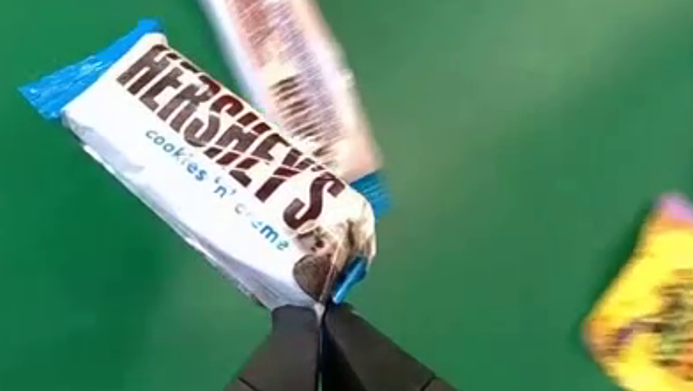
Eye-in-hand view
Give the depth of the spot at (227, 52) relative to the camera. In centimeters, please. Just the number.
17.3
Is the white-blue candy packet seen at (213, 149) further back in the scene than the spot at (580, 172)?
No
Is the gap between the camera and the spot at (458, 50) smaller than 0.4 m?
Yes
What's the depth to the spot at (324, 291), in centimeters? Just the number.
10.5
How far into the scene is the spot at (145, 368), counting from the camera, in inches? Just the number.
5.9
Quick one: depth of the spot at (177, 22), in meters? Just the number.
0.168
